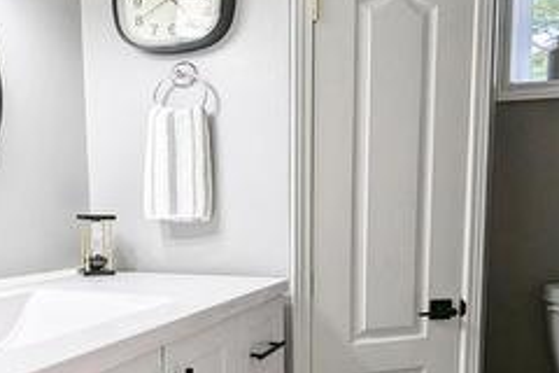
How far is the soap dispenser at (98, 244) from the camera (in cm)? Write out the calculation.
Opposite edges: (96, 212), (96, 275)
Actual size ≈ 19.6 cm
Size in pixels = 275 - 212 = 63 px
Focal length ≈ 540 px
Distance from the camera = focal length · actual size / size in pixels = 540 · 19.6 / 63 = 168.0 cm
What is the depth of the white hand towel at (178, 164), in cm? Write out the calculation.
Opposite edges: (178, 107), (178, 223)
Actual size ≈ 34.7 cm
Size in pixels = 223 - 107 = 116 px
Distance from the camera = focal length · actual size / size in pixels = 540 · 34.7 / 116 = 161.5 cm
